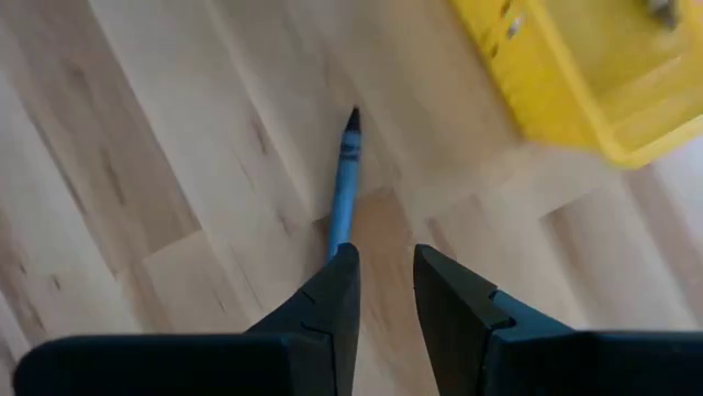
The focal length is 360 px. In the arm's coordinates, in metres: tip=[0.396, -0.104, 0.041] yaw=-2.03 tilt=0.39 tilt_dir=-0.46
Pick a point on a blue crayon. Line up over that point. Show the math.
Blue crayon: pixel (349, 149)
Where the gripper would land: (382, 243)
Error right in the image ≈ -0.015 m
Error up in the image ≈ 0.041 m
Image right, in the arm's axes = (cos(yaw), sin(yaw)) = (cos(-2.03), sin(-2.03)) = (-0.443, -0.896)
Image up, in the arm's axes = (-sin(yaw), cos(yaw)) = (0.896, -0.443)
Move = error right × image right + error up × image up = -0.015 × (-0.443, -0.896) + 0.041 × (0.896, -0.443) = (0.043, -0.005) m
New position = tip + move = (0.396, -0.104) + (0.043, -0.005) = (0.439, -0.109) m
Distance to move = √(0.043² + (-0.005)²) = 0.043 m
Lined up before the move (within 0.02 m)? 0.043 ≥ 0.02, so no
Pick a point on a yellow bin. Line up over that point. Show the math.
Yellow bin: pixel (597, 70)
Where the gripper would land: (382, 243)
Error right in the image ≈ 0.095 m
Error up in the image ≈ 0.077 m
Image right, in the arm's axes = (cos(yaw), sin(yaw)) = (cos(-2.03), sin(-2.03)) = (-0.443, -0.896)
Image up, in the arm's axes = (-sin(yaw), cos(yaw)) = (0.896, -0.443)
Move = error right × image right + error up × image up = 0.095 × (-0.443, -0.896) + 0.077 × (0.896, -0.443) = (0.027, -0.119) m
New position = tip + move = (0.396, -0.104) + (0.027, -0.119) = (0.423, -0.223) m
Distance to move = √(0.027² + (-0.119)²) = 0.122 m
Lined up before the move (within 0.02 m)? 0.122 ≥ 0.02, so no
